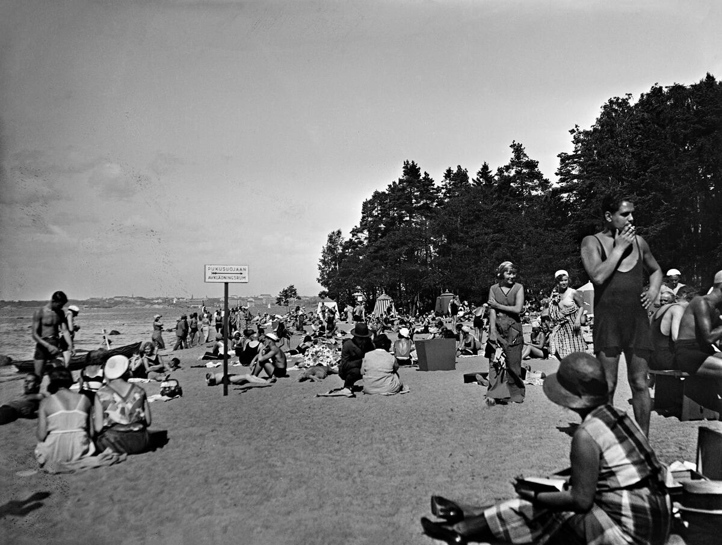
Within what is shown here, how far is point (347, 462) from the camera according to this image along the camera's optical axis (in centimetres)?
491

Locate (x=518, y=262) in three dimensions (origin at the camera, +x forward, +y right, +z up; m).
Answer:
(35.28, 9.96, 0.63)

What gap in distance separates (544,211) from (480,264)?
833 cm

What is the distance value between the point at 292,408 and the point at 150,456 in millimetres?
2706

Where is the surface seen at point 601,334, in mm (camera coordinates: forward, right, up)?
(4020, 1733, -449)

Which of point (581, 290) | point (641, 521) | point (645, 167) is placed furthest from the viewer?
point (645, 167)

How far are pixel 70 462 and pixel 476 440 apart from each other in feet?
12.4

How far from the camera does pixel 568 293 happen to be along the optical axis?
895 centimetres

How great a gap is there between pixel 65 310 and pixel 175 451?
450cm

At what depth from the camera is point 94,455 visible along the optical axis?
5.14m

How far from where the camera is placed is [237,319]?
3291cm

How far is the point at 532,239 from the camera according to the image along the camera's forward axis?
36.3 meters

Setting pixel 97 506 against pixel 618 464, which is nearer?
pixel 618 464

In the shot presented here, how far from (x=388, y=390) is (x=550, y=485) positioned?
5891 mm

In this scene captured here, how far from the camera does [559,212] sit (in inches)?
1629

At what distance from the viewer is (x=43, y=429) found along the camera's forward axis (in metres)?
5.04

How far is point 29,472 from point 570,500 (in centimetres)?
461

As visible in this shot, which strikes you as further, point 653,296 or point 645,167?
point 645,167

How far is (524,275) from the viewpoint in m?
34.6

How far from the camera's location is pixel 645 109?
30672mm

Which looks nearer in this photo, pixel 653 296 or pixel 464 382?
pixel 653 296

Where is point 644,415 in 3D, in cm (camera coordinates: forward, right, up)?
(398, 202, -102)

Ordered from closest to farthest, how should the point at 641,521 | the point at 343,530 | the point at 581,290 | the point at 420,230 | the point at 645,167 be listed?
the point at 641,521
the point at 343,530
the point at 581,290
the point at 645,167
the point at 420,230
